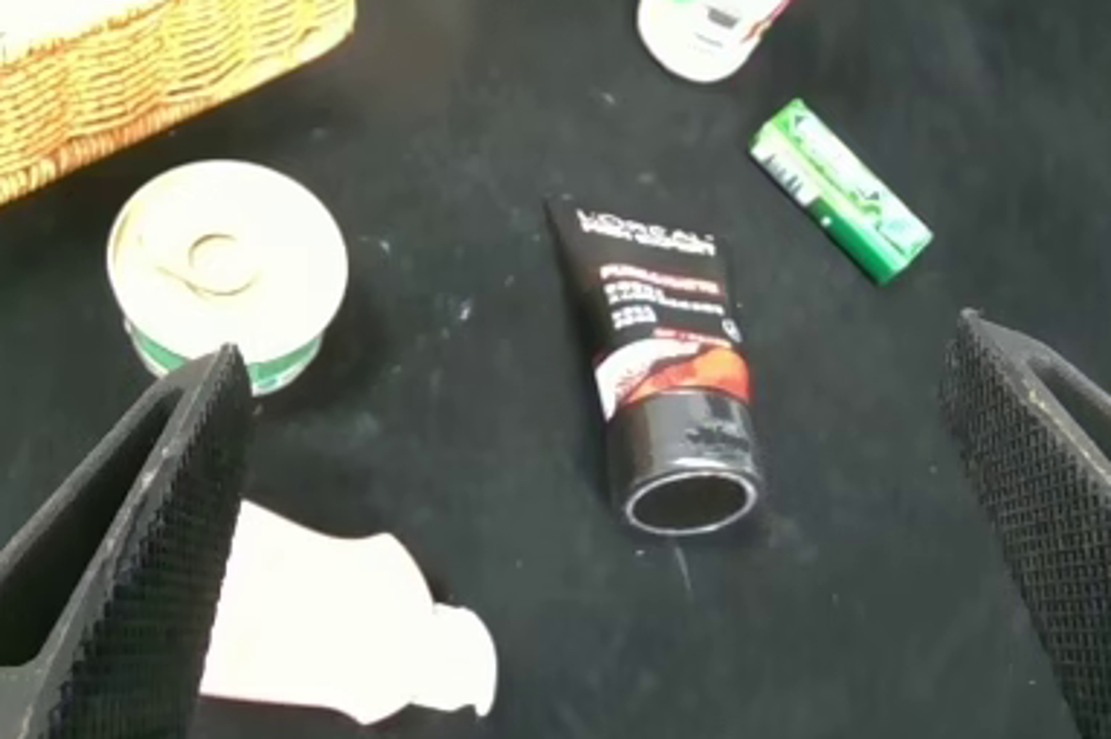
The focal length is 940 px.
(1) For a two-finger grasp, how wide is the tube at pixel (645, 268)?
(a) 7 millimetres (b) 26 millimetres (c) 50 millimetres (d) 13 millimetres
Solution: (c)
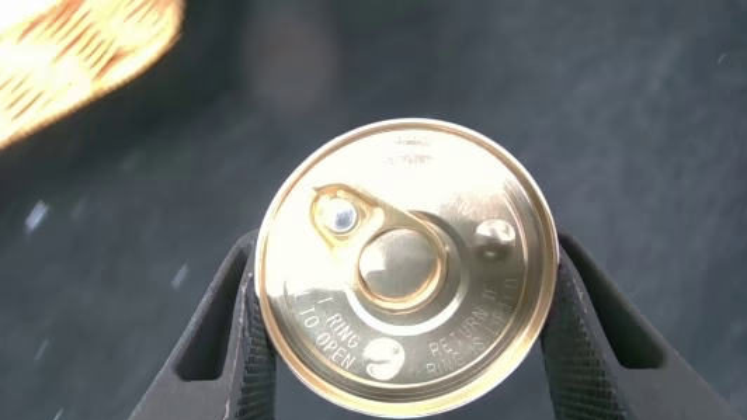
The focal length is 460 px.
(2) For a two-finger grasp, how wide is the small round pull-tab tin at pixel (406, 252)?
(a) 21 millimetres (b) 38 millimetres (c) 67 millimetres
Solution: (c)
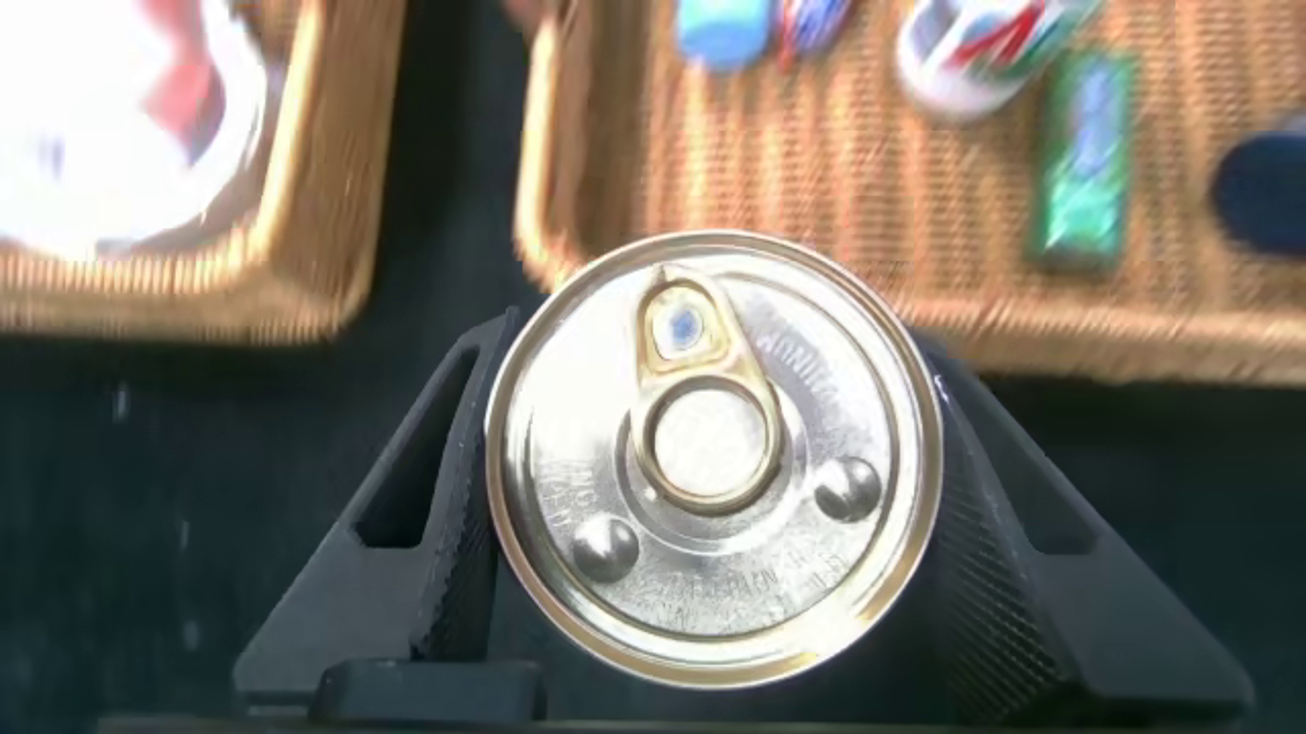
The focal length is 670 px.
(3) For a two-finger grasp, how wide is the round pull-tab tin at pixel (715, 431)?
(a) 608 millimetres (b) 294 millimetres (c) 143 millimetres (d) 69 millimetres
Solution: (d)
